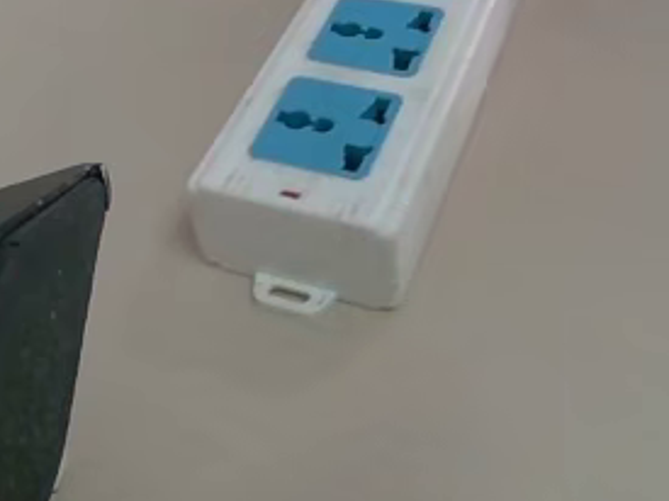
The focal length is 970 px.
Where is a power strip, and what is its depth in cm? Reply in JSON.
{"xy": [317, 190], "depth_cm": 23.8}
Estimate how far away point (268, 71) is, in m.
0.27
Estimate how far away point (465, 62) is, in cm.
26.7
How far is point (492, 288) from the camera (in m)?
0.25
